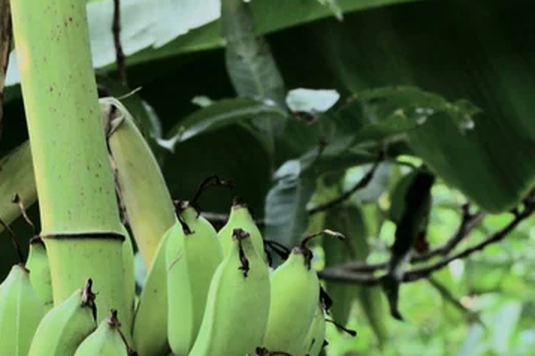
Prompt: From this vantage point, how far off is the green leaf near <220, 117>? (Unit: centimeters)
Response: 181.3

